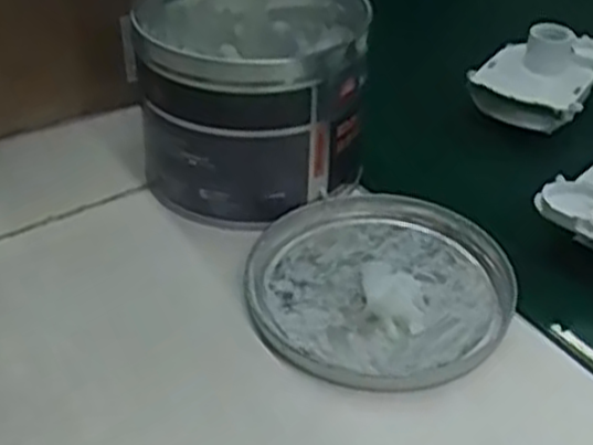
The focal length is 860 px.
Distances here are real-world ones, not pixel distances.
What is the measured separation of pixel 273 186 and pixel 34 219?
0.430 feet

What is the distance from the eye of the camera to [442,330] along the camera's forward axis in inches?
16.22

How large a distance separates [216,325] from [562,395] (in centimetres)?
15.8

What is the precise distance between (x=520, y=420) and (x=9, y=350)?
0.757 ft

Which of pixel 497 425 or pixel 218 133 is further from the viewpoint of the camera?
pixel 218 133

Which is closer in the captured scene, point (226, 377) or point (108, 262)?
point (226, 377)

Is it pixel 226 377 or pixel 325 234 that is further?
pixel 325 234

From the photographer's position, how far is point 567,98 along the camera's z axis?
541 mm

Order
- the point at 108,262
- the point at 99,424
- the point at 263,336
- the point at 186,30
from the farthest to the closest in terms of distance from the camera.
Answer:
the point at 186,30 > the point at 108,262 > the point at 263,336 > the point at 99,424

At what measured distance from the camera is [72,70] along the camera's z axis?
547 mm

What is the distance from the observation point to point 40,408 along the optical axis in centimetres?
36.8

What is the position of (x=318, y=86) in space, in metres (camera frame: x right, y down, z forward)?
(0.011, -0.068, 0.432)

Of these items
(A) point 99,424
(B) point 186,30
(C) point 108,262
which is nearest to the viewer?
(A) point 99,424

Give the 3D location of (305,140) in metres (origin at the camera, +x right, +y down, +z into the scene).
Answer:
(0.005, -0.042, 0.440)

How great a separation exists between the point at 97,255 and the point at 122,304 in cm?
4.8

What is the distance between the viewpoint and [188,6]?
20.02 inches

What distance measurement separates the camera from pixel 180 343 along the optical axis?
1.306 ft

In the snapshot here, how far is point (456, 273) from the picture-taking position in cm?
44.5

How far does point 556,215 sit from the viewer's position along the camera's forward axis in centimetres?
43.6

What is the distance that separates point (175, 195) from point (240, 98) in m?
0.08

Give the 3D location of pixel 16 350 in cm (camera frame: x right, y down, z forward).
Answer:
(-13.0, 5.9, 39.4)

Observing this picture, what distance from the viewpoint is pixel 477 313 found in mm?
422
